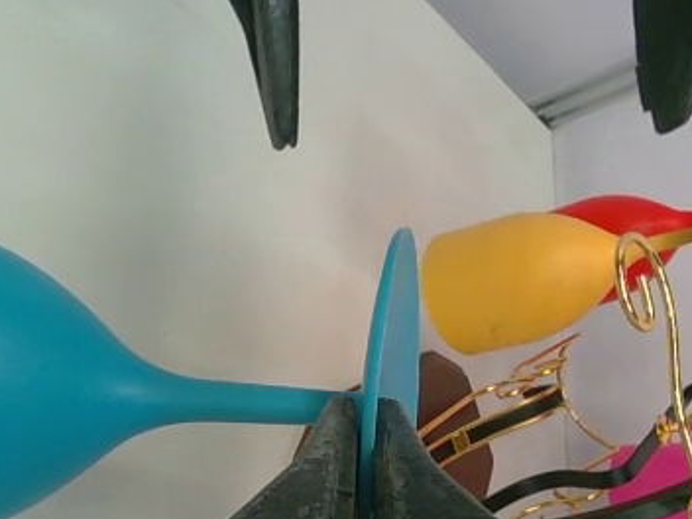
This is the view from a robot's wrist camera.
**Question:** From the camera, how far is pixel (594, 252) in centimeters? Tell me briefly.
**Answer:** 42.0 centimetres.

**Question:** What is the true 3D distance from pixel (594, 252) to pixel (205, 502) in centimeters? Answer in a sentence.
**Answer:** My estimate is 25.9 centimetres.

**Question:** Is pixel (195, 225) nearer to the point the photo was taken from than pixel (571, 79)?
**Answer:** yep

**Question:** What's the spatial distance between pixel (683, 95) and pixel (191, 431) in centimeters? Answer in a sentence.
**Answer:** It's about 33.4 centimetres.

